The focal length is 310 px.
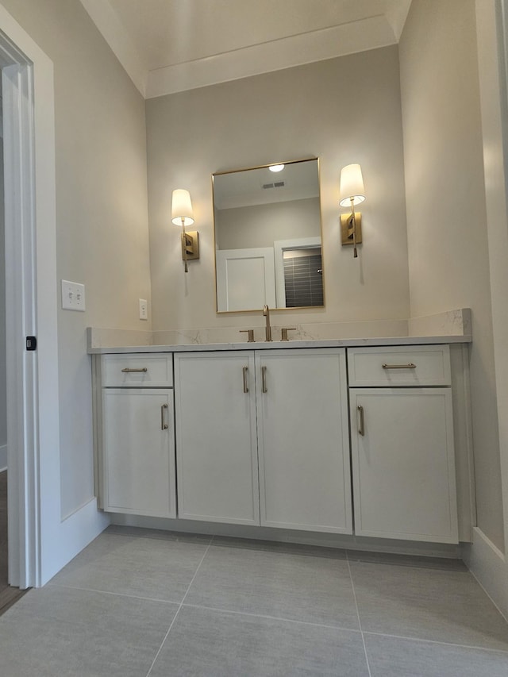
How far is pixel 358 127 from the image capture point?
6.00ft

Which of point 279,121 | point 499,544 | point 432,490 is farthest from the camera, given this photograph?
point 279,121

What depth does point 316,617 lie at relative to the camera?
1.00m

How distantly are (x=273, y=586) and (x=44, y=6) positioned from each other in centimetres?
246

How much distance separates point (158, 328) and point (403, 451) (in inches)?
62.7

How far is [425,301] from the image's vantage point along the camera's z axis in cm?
157

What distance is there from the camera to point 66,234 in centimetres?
136

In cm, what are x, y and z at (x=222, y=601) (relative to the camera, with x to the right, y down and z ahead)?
(-11, 91, 107)

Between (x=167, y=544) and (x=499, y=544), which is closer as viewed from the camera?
(x=499, y=544)

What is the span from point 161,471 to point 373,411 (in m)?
0.99

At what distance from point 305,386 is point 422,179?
3.92 feet

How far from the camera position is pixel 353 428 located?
128 cm

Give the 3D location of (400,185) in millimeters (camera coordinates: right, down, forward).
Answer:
(843, -882, 1781)

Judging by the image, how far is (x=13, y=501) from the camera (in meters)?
1.17

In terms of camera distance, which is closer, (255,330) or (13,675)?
(13,675)

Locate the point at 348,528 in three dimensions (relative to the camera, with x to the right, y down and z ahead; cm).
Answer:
(39, 78, 127)

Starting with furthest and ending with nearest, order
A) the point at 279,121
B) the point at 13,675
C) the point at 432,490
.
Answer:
the point at 279,121 → the point at 432,490 → the point at 13,675

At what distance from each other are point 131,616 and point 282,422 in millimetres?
826

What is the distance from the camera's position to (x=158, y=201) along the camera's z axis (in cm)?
208

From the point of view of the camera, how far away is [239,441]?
4.50 feet

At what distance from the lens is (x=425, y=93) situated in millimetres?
1453

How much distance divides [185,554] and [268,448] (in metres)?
0.58
